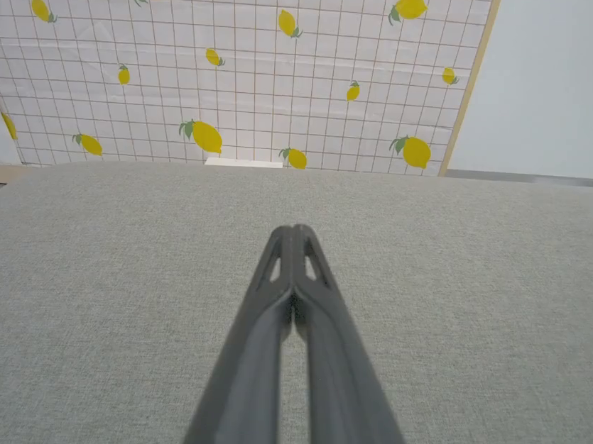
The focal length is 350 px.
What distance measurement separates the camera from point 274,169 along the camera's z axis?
478 millimetres

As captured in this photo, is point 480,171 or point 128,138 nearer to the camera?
point 128,138

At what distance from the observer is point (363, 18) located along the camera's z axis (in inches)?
31.08

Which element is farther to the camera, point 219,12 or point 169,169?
point 219,12

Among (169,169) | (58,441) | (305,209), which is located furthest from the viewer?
(169,169)

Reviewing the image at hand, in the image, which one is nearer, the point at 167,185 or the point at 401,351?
the point at 401,351

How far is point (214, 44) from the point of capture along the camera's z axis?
81.2 cm

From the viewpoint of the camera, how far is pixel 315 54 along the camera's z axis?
0.831 m

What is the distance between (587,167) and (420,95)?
775mm

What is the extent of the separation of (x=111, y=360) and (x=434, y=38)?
0.916 m

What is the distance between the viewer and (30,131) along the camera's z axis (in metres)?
0.927

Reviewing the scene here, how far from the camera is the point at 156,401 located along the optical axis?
7.81 inches

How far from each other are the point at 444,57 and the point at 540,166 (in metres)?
0.636

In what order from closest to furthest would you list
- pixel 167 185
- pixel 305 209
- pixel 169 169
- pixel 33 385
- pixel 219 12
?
pixel 33 385 < pixel 305 209 < pixel 167 185 < pixel 169 169 < pixel 219 12

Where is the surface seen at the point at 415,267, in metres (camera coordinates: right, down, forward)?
(0.103, 0.039, 0.305)

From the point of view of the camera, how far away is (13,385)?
0.197m

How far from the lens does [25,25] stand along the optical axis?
30.36 inches

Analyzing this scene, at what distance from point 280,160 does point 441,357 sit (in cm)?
81.4

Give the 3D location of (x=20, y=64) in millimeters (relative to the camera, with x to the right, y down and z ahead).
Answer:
(-708, -405, 823)

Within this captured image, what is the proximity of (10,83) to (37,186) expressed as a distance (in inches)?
28.02

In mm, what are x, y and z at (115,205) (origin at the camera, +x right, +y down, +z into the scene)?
(-193, -18, 359)

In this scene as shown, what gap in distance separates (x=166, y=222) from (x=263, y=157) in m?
0.679

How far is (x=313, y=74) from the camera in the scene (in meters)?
0.858
